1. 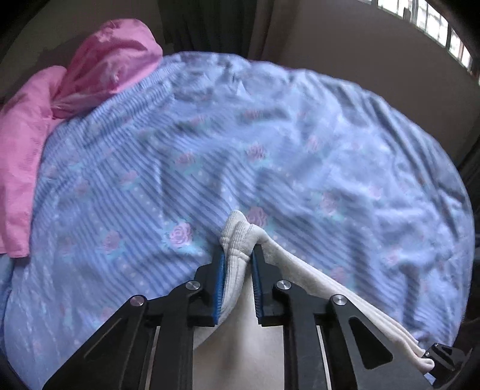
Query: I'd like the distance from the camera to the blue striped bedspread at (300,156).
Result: Approximately 170 millimetres
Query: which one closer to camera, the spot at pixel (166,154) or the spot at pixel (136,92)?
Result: The spot at pixel (166,154)
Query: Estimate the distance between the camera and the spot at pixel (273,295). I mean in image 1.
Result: Approximately 71 millimetres
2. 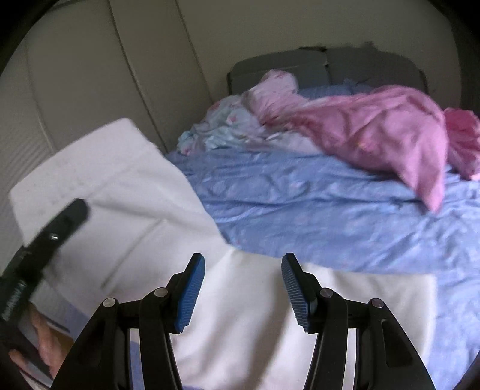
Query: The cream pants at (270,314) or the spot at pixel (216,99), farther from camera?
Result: The spot at pixel (216,99)
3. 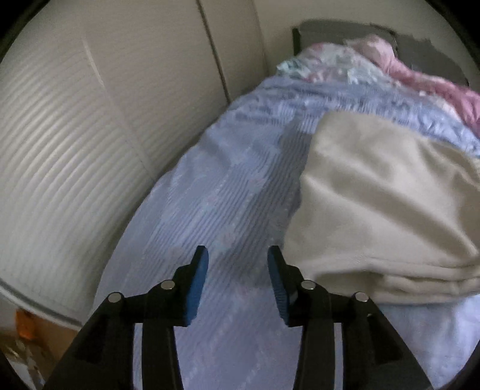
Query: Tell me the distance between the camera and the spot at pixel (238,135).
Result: Approximately 328 millimetres
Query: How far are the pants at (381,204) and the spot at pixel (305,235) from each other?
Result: Approximately 86 millimetres
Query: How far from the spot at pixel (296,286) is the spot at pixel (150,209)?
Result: Approximately 249 millimetres
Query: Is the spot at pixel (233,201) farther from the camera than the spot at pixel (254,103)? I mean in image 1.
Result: No
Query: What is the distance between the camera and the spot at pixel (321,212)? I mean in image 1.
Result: Approximately 142 millimetres
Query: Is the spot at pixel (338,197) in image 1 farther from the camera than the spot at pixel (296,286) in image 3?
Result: Yes
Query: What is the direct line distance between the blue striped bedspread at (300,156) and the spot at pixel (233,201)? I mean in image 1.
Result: Approximately 83 millimetres
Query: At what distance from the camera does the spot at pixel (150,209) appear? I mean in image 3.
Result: Approximately 262 millimetres
